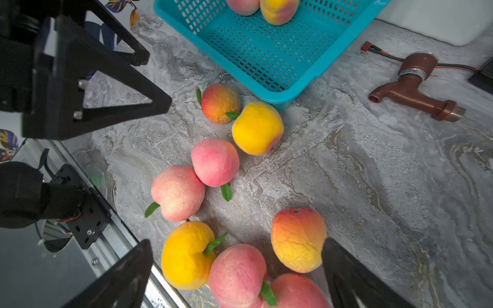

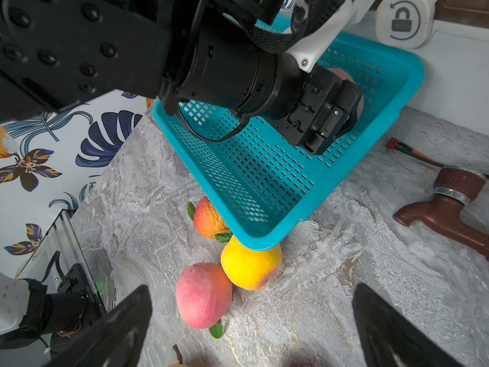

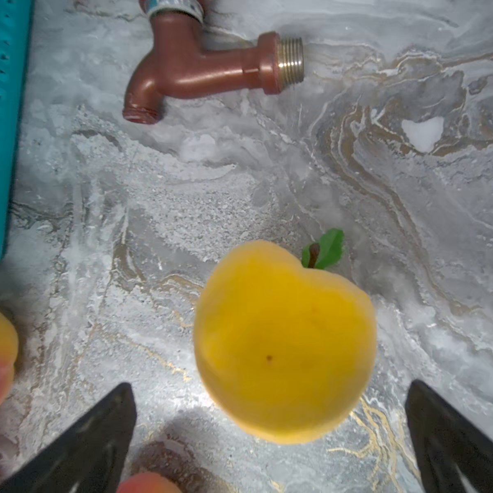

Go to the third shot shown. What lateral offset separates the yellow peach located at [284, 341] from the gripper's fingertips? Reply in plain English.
Maybe 0.003 meters to the right.
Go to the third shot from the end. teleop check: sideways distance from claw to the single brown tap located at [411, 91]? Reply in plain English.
0.253 meters to the right, approximately.
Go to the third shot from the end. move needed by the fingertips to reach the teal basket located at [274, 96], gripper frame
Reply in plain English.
0.043 meters to the right, 0.048 meters up and 0.158 meters forward.
